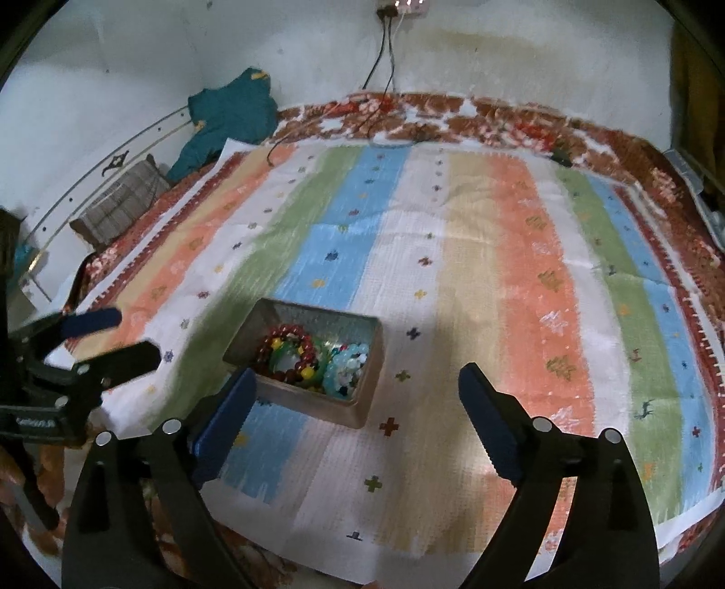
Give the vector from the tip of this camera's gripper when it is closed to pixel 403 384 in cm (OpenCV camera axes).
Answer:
(4.2, 5.5, 14.8)

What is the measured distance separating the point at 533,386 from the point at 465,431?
9.5 centimetres

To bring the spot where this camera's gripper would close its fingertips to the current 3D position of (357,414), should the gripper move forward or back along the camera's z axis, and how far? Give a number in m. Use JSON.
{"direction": "forward", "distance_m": 0.098}

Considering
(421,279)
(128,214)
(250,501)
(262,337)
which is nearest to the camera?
(250,501)

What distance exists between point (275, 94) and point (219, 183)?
2.020ft

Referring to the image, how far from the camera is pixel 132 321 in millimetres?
379

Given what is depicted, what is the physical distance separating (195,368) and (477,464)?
34.8cm

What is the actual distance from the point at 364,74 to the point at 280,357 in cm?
104.4

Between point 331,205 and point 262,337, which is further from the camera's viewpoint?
point 331,205

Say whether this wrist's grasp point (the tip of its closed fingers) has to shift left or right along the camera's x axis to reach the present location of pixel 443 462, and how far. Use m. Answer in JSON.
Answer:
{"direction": "right", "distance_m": 0.074}

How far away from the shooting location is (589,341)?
270 millimetres

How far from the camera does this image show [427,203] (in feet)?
1.584

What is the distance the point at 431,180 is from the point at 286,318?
0.418 meters

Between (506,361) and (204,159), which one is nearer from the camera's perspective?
(506,361)

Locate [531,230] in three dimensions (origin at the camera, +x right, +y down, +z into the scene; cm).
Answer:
(29.0, -11.3, 40.6)

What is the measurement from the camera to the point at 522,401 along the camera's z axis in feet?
0.803

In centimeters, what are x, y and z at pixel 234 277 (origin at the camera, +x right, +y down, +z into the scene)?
(-20.5, -3.0, 41.7)

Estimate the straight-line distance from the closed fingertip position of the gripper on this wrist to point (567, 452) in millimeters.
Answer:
95

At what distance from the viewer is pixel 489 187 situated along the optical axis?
50.1 centimetres

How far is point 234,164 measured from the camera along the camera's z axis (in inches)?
30.01

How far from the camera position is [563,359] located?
26.4cm

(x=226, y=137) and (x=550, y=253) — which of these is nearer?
(x=550, y=253)

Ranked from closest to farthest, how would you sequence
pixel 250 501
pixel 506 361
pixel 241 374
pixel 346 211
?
pixel 241 374
pixel 250 501
pixel 506 361
pixel 346 211

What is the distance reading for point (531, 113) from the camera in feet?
2.235

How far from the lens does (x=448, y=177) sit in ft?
1.773

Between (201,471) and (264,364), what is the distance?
256 millimetres

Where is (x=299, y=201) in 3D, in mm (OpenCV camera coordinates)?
(-129, -196, 545)
